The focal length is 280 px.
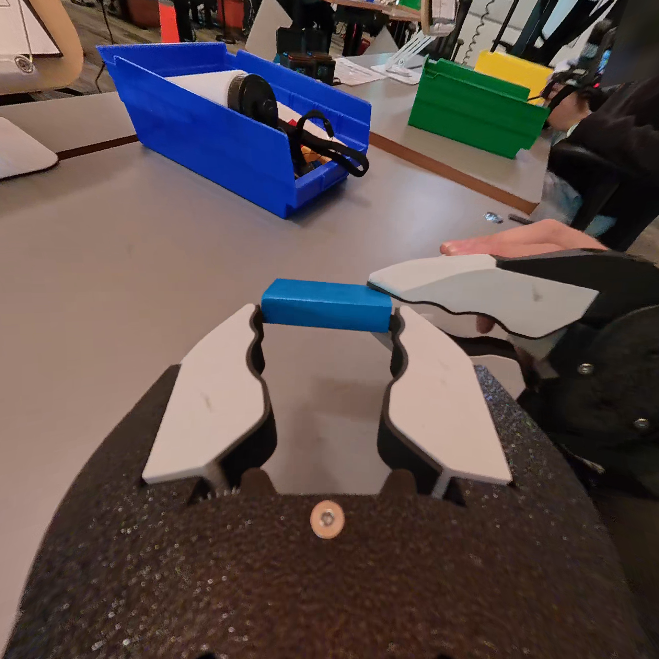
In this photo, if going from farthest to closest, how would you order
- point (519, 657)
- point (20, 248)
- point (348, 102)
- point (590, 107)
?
point (590, 107) > point (348, 102) > point (20, 248) > point (519, 657)

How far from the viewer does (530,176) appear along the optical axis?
2.001 ft

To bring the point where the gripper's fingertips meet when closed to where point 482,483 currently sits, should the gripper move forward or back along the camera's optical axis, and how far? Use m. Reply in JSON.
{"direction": "back", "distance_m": 0.084}

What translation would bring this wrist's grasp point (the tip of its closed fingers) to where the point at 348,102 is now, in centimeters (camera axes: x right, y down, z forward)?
(2.9, -32.9, 27.1)

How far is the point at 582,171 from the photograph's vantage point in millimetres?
771

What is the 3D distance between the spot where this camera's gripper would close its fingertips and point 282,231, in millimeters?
248

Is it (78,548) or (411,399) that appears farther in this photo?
(411,399)

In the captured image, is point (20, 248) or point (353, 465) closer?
point (353, 465)

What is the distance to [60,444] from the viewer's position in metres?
0.179

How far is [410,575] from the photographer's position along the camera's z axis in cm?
4.3

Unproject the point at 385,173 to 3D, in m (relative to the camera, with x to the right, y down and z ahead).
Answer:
(0.105, -0.289, 0.513)

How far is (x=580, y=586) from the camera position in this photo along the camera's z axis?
0.146 ft

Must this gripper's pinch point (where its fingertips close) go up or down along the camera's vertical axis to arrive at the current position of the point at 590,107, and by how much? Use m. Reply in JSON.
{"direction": "up", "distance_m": 0.626}

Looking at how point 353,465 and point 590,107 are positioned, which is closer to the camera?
point 353,465

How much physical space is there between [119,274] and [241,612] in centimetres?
31.0

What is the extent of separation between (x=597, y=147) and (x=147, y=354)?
1.088m

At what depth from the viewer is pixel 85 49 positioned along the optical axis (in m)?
2.510

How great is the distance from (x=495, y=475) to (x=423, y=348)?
44 mm

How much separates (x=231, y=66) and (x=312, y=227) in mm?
347

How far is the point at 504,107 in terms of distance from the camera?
0.585 meters

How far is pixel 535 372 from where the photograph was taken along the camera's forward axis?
0.465ft

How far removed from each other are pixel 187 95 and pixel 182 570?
41.6 centimetres

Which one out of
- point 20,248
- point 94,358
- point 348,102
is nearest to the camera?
point 94,358

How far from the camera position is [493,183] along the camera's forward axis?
1.776ft

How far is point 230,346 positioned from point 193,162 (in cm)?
40.2

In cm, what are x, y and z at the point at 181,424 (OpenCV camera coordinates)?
(-3.7, 2.4, 7.0)

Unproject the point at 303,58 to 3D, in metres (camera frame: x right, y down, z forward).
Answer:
(-0.060, -0.618, 0.629)
